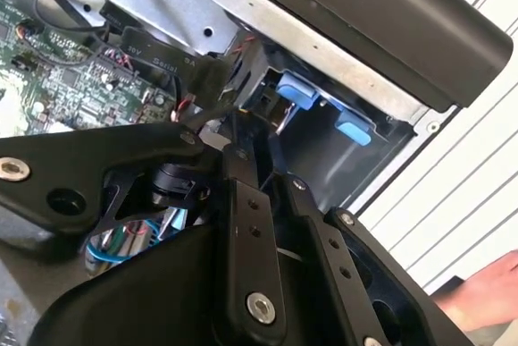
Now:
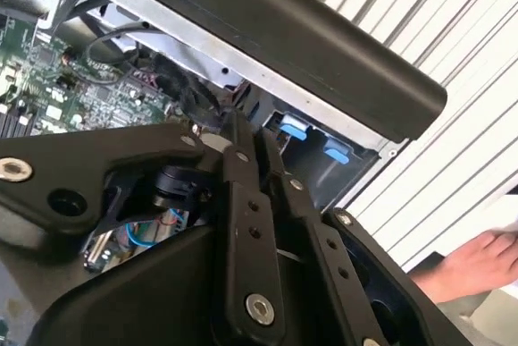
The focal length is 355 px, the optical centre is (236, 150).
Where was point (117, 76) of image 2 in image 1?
[85, 56]
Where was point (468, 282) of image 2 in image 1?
[492, 310]
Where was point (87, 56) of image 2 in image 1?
[49, 31]
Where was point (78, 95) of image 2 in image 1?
[40, 79]
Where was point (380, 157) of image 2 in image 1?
[415, 134]
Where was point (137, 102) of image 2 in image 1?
[109, 87]
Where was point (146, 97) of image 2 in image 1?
[121, 81]
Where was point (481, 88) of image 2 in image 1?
[517, 75]
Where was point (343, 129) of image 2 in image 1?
[365, 90]
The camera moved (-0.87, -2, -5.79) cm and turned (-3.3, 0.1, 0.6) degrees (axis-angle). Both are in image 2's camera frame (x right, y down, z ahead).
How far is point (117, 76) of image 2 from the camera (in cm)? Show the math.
In image 1: (85, 56)
Lens distortion: small
Corrected for the turn = (85, 56) rotated by (3.3, -0.1, -0.6) degrees = (81, 35)
Shift in y = 35 - 76 = -41 px
Pixels from centre = 35 - 150 = -115 px
Depth = (focal length * move down - pixels from centre * move ahead) / shift = (355 * (-2) - (-115) * (-5.79)) / (-41) = (-710 - 665.85) / (-41) = -1375.85 / (-41) = 33.6 cm
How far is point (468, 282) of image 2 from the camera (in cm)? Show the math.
In image 1: (492, 310)
Lens distortion: small
Corrected for the turn = (492, 310) rotated by (3.3, -0.1, -0.6) degrees = (487, 283)
Shift in x = 487 - 468 = 19 px
Pixels from centre = 487 - 236 = 251 px
Depth = (focal length * move right - pixels from centre * move ahead) / shift = (355 * (-0.87) - 251 * (-5.79)) / 19 = (-308.85 - (-1453.29)) / 19 = 1144.44 / 19 = 60.2 cm
